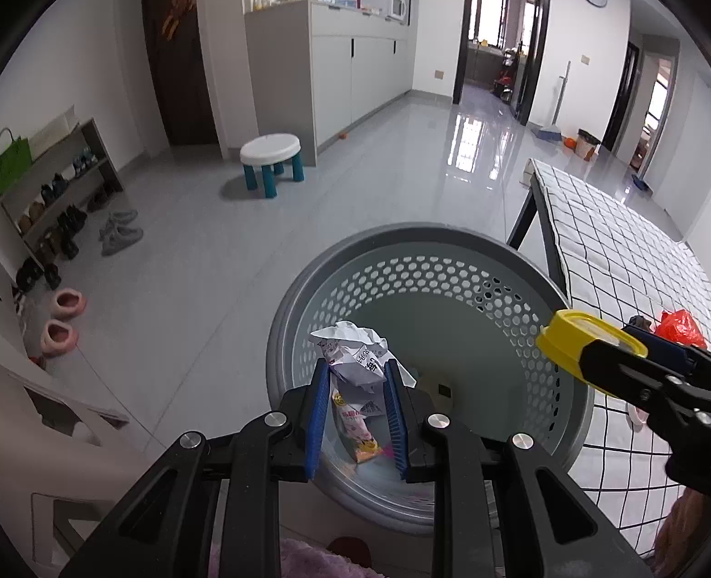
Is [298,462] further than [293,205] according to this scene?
No

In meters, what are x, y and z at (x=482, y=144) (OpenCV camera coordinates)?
(0.880, -1.014, 1.638)

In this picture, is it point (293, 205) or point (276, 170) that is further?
point (276, 170)

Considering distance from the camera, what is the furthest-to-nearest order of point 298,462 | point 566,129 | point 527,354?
point 566,129 > point 527,354 > point 298,462

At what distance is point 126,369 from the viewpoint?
0.612 meters

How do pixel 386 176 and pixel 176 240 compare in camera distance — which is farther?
pixel 386 176

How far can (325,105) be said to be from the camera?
114.0cm

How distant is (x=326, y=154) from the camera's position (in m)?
1.368

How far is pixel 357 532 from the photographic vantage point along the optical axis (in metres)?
0.408

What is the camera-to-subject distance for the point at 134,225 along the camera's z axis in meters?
1.046

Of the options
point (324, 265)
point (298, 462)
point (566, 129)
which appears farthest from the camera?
point (566, 129)

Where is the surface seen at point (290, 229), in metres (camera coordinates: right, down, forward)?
(-0.232, -0.212, 0.975)

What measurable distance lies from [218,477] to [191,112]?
2.203 metres

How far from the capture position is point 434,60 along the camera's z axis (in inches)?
82.01

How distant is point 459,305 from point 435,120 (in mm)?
2130

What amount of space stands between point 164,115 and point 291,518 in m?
2.532

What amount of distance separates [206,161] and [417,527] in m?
1.853

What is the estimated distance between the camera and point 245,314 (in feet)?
2.452

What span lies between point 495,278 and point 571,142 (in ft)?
9.848

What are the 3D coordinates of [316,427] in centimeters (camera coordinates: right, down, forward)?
(-1.2, 4.4, 8.1)

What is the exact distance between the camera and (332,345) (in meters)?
0.123

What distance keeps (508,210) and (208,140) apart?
1.948 meters

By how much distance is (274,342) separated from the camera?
183 mm
